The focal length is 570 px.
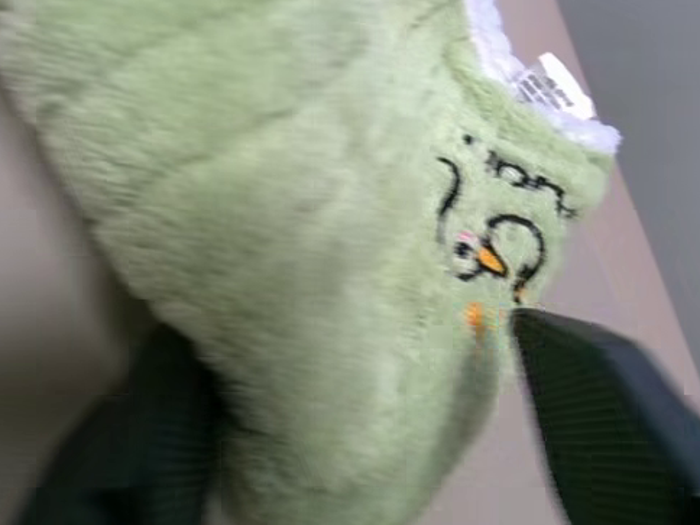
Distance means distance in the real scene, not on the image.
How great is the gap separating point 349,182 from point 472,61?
9.1 cm

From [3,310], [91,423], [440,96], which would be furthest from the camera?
[440,96]

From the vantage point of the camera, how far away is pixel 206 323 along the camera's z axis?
0.218ft

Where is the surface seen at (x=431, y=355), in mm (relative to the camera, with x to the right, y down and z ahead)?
(16, 18, 111)

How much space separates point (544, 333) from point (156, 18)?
70 mm

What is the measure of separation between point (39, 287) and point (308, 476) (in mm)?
57

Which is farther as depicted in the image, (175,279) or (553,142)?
(553,142)

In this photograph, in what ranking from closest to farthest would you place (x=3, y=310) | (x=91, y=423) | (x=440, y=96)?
(x=91, y=423), (x=3, y=310), (x=440, y=96)

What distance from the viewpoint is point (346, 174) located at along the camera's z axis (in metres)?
0.073

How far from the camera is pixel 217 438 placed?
0.073 metres

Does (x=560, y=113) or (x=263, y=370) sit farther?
(x=560, y=113)

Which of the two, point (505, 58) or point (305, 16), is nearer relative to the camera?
point (305, 16)

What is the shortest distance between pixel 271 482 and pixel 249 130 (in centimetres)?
4.7

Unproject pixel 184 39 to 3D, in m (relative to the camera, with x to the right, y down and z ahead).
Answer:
(-0.018, -0.024, 0.062)

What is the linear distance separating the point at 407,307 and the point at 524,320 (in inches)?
0.82

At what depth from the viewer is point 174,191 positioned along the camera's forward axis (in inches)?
2.43

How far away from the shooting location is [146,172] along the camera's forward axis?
6.2 centimetres

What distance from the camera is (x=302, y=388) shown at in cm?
7.0

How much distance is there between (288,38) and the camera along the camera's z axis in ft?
0.224

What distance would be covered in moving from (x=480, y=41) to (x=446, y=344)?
8.6 centimetres

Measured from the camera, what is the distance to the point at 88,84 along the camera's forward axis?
62 mm

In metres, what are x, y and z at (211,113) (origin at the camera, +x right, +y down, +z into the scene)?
(-0.015, -0.016, 0.063)

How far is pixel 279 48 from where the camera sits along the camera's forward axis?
6.7 centimetres
